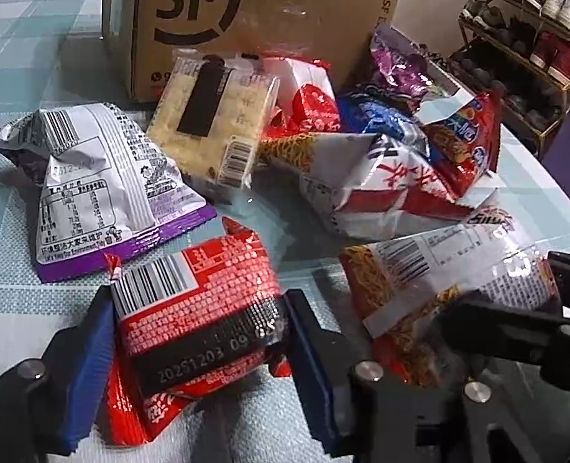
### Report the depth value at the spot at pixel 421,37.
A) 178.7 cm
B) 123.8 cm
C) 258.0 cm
C)

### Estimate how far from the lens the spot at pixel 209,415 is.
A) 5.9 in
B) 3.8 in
A)

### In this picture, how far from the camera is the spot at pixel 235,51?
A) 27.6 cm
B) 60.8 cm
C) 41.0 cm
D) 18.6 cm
A)

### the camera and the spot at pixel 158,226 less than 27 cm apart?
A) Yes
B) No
A)

